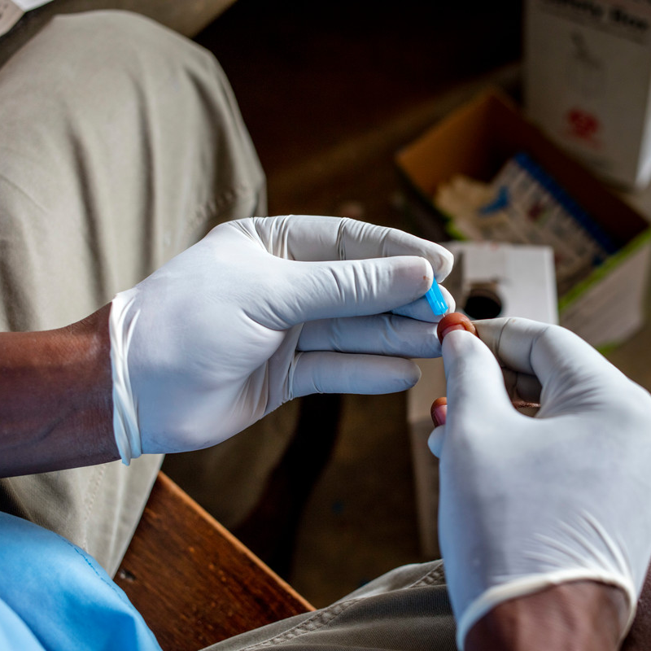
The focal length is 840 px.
Q: the white latex glove near (268, 327) how wide
Report lengths in centimetres. Roughly is fine. Return JSON.
A: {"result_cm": 9}
Q: Estimate the camera's range to the white latex glove near (268, 327). Report lengths in centimetres. Roughly is fine. Return JSON.
A: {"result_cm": 41}
